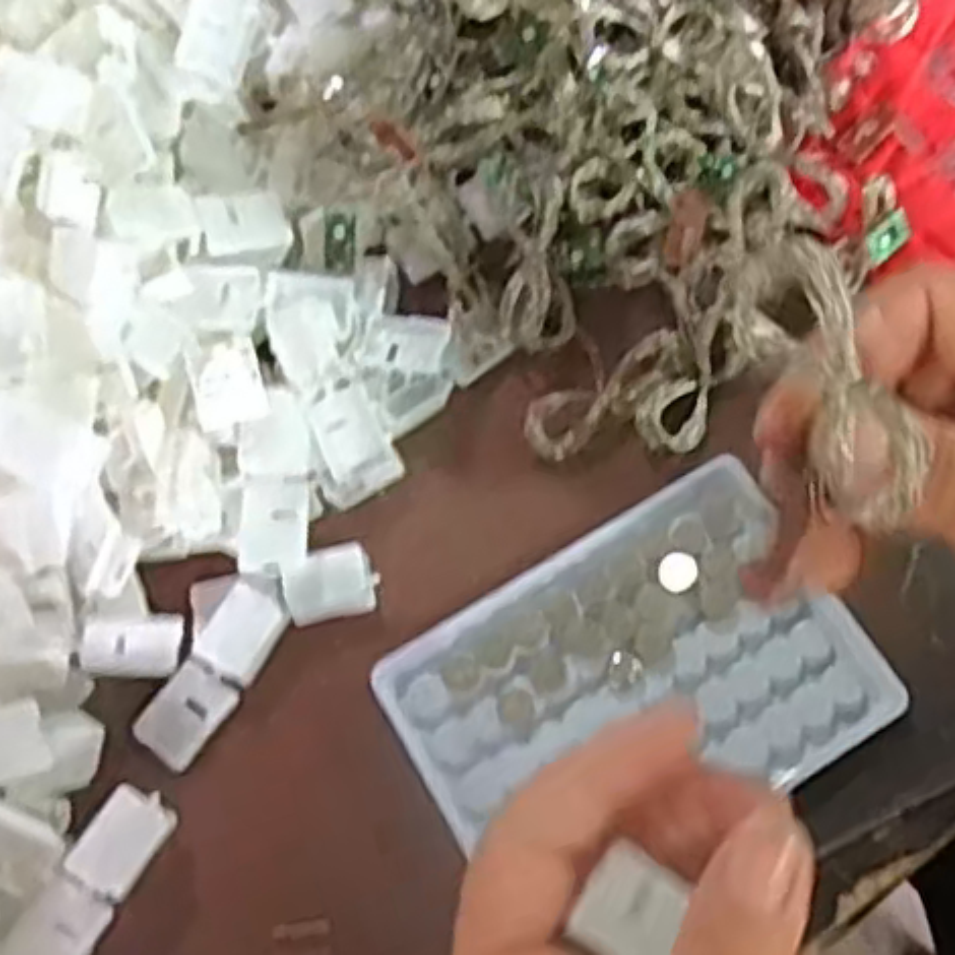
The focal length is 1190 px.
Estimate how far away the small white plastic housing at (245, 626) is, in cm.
35.4
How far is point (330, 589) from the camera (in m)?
0.35
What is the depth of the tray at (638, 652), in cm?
35.1
